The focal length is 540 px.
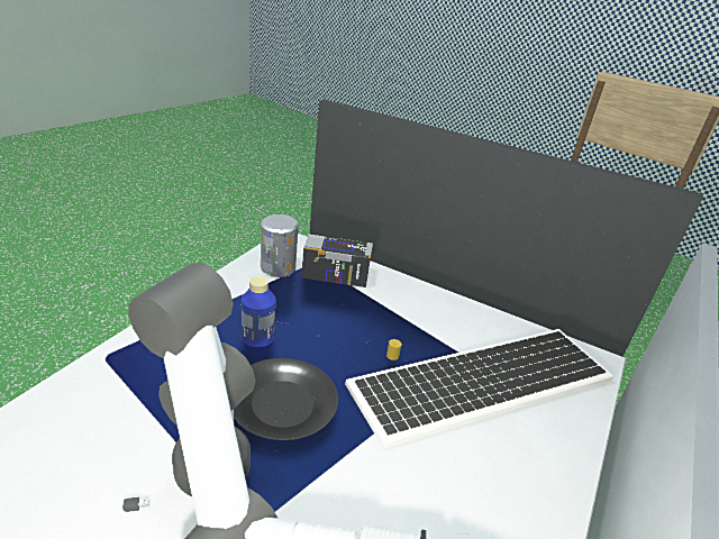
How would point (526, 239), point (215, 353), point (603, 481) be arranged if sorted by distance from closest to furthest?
1. point (215, 353)
2. point (603, 481)
3. point (526, 239)

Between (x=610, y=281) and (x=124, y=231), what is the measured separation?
2.010 meters

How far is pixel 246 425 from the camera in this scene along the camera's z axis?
0.740 metres

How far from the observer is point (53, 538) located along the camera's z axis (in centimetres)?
59.2

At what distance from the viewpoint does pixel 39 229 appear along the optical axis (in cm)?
229.6

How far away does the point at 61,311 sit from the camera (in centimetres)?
185.5

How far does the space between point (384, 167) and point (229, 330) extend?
52.8 cm

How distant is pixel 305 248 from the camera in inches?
41.61

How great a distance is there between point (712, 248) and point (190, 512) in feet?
2.749

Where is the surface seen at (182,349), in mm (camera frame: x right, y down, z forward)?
(-182, 83, 543)

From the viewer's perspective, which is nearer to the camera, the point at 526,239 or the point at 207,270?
the point at 207,270

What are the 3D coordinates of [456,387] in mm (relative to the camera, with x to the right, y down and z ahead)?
(151, 185, 857)

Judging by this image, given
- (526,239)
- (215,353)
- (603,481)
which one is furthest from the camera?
(526,239)

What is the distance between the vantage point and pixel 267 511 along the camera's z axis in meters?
0.572

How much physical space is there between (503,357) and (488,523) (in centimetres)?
31.0

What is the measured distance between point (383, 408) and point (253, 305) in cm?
25.9

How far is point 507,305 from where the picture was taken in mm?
1225

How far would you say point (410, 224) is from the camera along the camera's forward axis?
1253 mm

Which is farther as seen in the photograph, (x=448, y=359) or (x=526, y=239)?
(x=526, y=239)

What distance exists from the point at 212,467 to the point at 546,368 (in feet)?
1.971

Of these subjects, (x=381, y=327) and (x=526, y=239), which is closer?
(x=381, y=327)

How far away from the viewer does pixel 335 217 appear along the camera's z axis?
1.349m

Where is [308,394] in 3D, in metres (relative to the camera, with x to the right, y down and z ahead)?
(-0.078, 0.191, 0.822)
